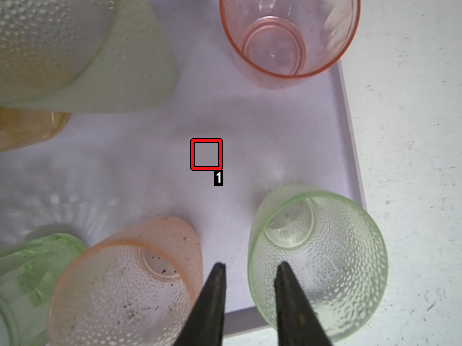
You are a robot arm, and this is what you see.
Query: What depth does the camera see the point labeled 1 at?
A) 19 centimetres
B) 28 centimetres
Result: A)
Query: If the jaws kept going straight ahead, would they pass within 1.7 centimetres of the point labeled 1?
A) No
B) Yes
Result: A)
